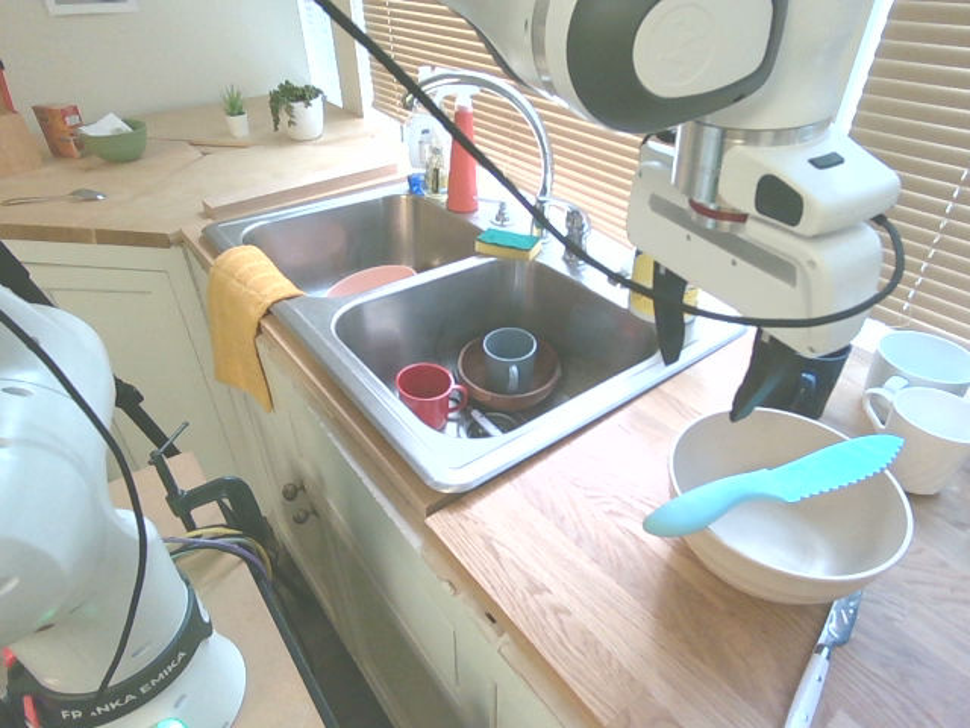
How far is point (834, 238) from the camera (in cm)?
32.4
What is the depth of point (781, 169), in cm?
32.6
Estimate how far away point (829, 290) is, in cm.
32.9
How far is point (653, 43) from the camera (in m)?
0.27
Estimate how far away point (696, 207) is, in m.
0.39
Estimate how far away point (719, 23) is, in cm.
27.0
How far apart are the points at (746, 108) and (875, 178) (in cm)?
7.7
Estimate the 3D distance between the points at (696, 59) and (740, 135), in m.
0.07
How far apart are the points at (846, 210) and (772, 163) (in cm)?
4.6
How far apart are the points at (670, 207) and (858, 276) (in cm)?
14.7
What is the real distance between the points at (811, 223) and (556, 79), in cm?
15.3
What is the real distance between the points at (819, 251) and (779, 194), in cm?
3.7
